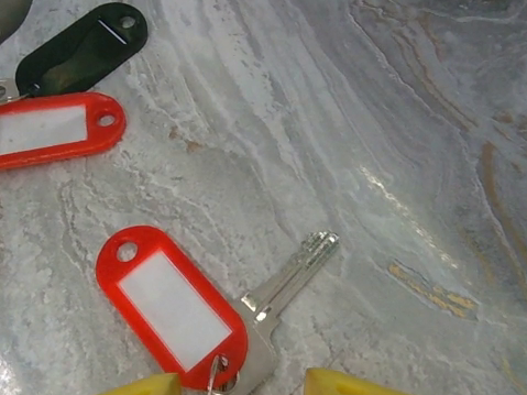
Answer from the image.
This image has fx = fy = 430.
[request] If you convert top-origin pixel y to y-up coordinates using y' = height - y, which has the smaller y', the black tag @ x=81, y=55 or the red-tagged key @ x=173, y=306? Return JSON.
[reply] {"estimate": "the red-tagged key"}
[request] If this image were projected onto a thin screen and watched from in front of the screen, would the black tag @ x=81, y=55 appear to the right or left of the red-tagged key @ x=173, y=306? Return JSON.
[reply] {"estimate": "left"}
[request] With y pointing up, when moving the mouse from the black tag @ x=81, y=55 to the red-tagged key @ x=173, y=306, is the vertical offset negative or positive? Return JSON.
[reply] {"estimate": "negative"}
[request] A guess about which side of the black tag @ x=81, y=55 the red-tagged key @ x=173, y=306 is on turned out correct. Which side was guessed, left or right? Return JSON.
[reply] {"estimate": "right"}
